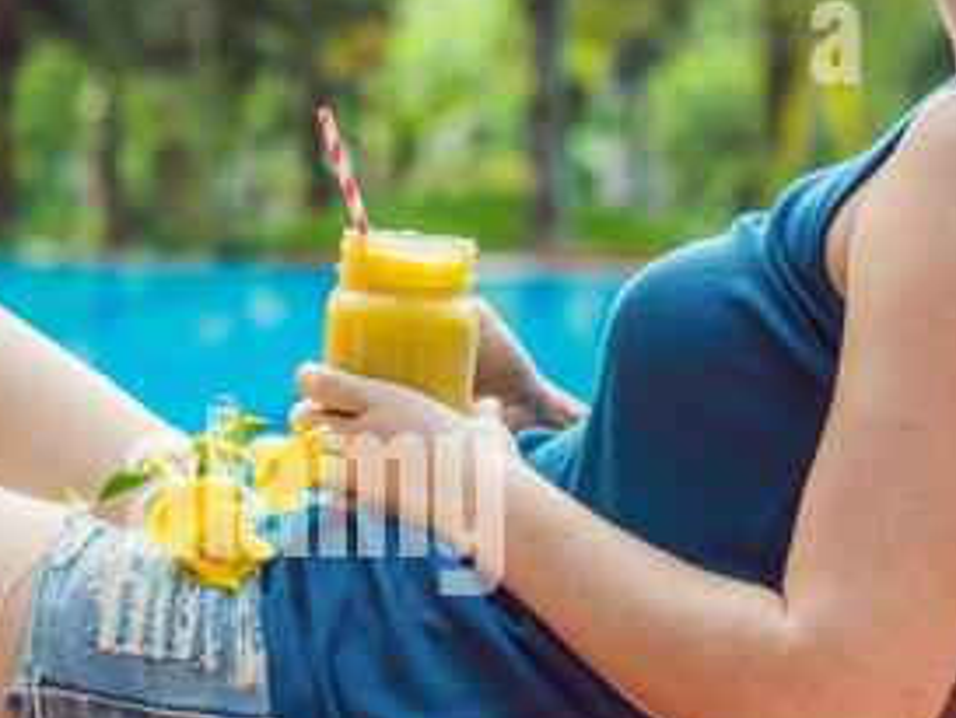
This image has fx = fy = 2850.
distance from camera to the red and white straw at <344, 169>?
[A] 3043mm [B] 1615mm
B
